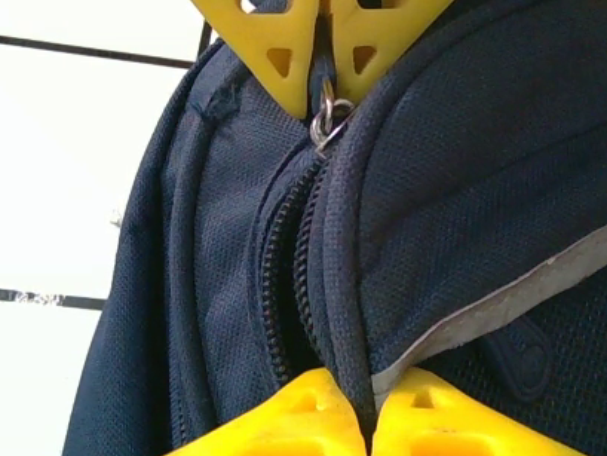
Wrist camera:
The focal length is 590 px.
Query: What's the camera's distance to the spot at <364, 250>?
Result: 3.6 inches
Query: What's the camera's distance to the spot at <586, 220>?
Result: 4.4 inches
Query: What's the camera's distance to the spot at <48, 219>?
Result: 8.7 inches
